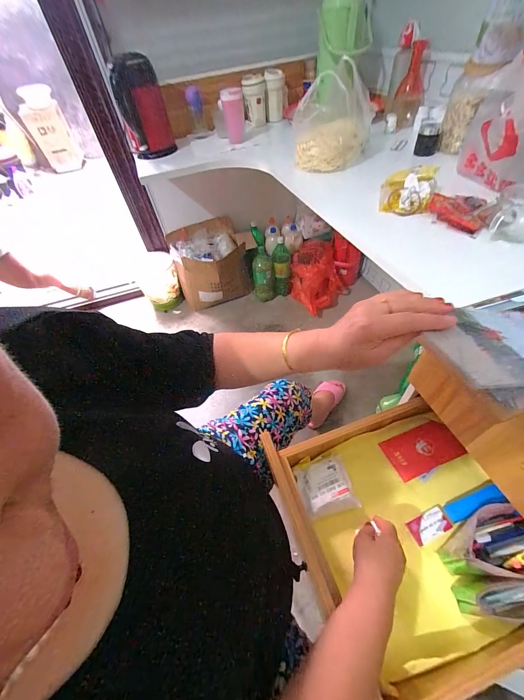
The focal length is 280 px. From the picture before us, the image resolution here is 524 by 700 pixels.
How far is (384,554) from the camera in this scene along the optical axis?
15.03 inches

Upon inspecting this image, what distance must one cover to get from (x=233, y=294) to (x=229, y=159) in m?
0.639

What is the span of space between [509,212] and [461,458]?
464mm

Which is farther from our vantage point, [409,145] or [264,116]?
[264,116]

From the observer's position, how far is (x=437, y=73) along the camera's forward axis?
89.3 cm

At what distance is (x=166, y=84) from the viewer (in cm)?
104.0

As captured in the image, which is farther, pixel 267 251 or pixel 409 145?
pixel 267 251

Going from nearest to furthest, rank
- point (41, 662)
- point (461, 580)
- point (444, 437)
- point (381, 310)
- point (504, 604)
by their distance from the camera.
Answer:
1. point (41, 662)
2. point (381, 310)
3. point (504, 604)
4. point (461, 580)
5. point (444, 437)

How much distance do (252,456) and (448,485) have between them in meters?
0.385

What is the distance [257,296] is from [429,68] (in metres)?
1.053

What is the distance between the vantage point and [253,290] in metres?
1.525

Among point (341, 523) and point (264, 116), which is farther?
point (264, 116)

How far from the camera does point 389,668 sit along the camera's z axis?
0.390 m

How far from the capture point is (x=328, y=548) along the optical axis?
0.495 metres

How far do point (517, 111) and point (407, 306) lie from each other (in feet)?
1.801

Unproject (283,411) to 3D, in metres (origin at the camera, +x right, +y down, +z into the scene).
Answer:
(0.052, 0.147, 0.674)

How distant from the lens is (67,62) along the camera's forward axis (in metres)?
1.015

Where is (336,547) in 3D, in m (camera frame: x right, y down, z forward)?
(0.133, 0.351, 0.496)

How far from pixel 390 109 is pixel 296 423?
3.833 feet

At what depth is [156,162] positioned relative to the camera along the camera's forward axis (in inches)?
38.86

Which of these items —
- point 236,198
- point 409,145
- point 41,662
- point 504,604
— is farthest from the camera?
point 236,198

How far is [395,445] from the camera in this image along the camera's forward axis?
0.586 m

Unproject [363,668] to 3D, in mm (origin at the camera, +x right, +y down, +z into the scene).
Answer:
(104, 326, 286)
